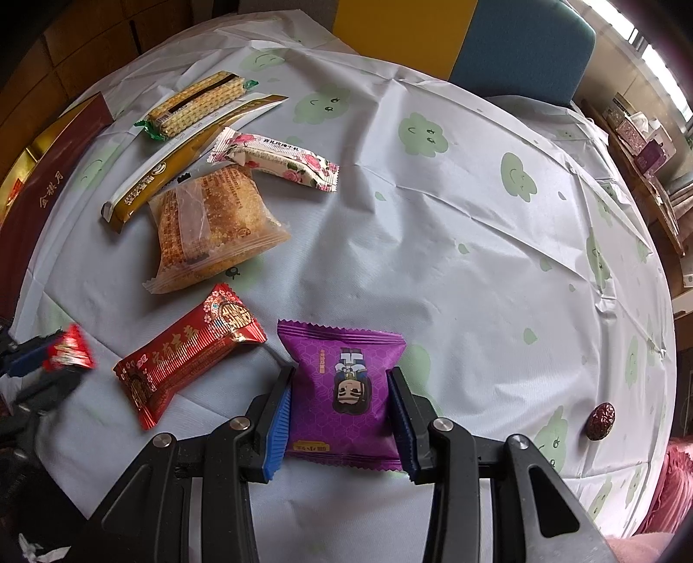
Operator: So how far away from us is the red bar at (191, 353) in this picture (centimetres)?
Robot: approx. 10.2 centimetres
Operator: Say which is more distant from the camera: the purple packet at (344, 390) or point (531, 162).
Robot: point (531, 162)
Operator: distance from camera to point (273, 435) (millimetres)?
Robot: approx. 75 millimetres
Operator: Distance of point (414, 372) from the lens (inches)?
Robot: approx. 4.9 inches
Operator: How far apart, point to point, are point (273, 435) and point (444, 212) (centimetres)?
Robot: approx. 15.9 centimetres
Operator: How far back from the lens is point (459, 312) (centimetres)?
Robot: approx. 13.9 centimetres
